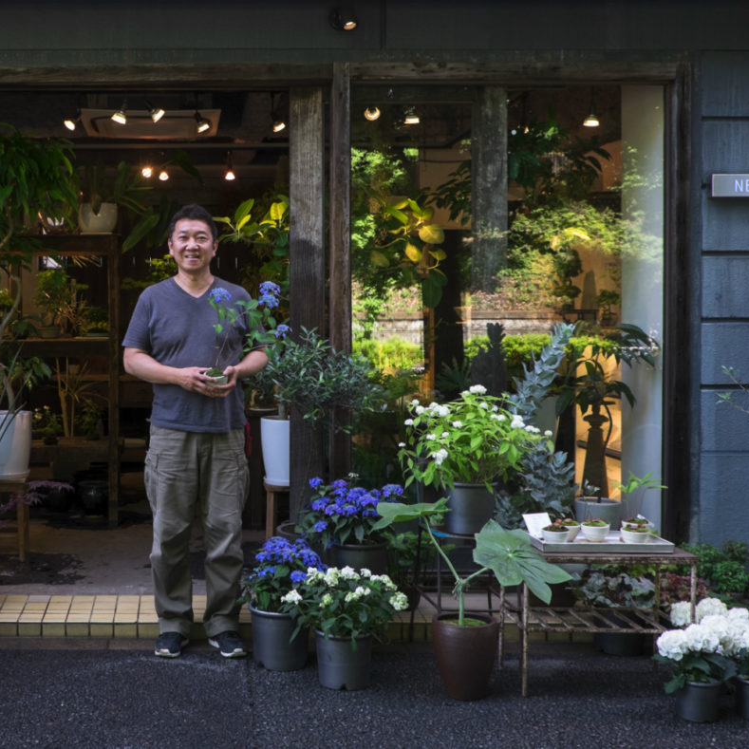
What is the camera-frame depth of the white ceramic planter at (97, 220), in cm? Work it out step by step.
Edge pixels: (77, 217), (117, 217)
Real span across the view ≈ 30.8 cm
Span in the image = 117 - 77 = 40 px
Focal length ≈ 990 px
Distance = focal length × real span / span in the image = 990 × 30.8 / 40 = 762.3 cm
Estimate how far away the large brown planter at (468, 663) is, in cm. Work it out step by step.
Edge pixels: (466, 613), (466, 701)
Real span across the view ≈ 35.9 cm
Span in the image = 701 - 613 = 88 px
Distance = focal length × real span / span in the image = 990 × 35.9 / 88 = 403.9 cm
